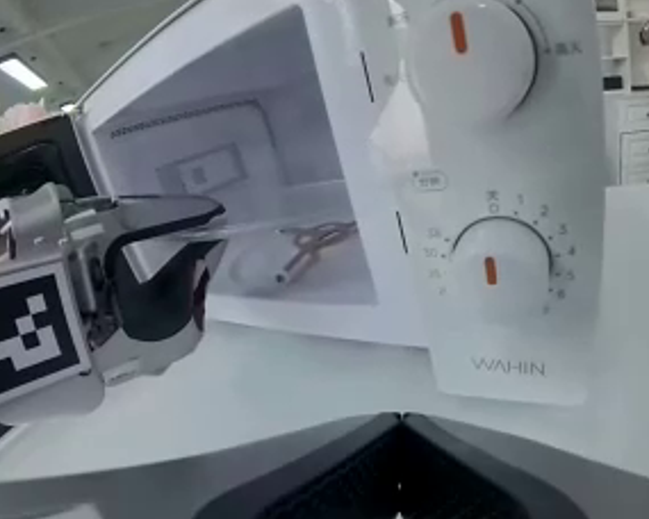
3D distance between the control panel at column 467, row 117 and the surface at column 114, row 153 ... 360 millimetres
3D distance between the surface at column 140, row 287 and the surface at column 367, row 383 ... 155 millimetres
3D distance between the surface at column 165, row 119 and the surface at column 340, row 114 ... 291 millimetres
3D distance between the surface at column 162, row 419 and the surface at column 269, row 39 ... 294 millimetres
the surface at column 162, row 419 vs the control panel at column 467, row 117 farther ... the surface at column 162, row 419
